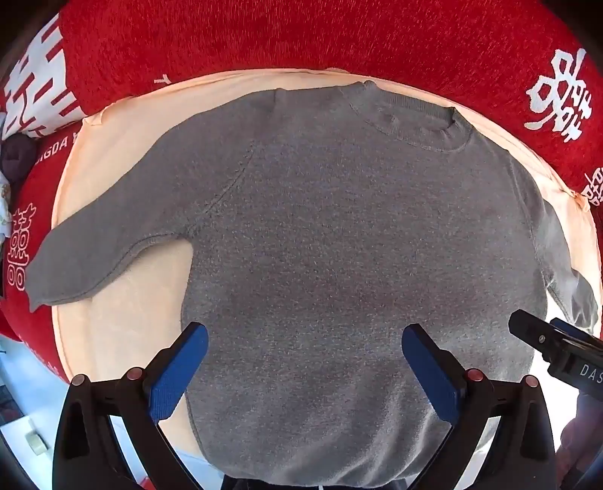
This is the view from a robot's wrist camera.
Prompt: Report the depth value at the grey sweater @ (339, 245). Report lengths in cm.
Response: I'd say 19.9 cm.

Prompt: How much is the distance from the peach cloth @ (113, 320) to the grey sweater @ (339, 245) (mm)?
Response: Best guess: 254 mm.

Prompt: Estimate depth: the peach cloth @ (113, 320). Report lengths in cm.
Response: Depth: 19.0 cm.

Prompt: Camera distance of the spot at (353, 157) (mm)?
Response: It's roughly 207 mm from the lens.

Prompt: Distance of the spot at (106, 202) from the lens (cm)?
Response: Approximately 19.8 cm.

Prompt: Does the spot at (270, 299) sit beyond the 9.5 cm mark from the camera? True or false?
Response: True.

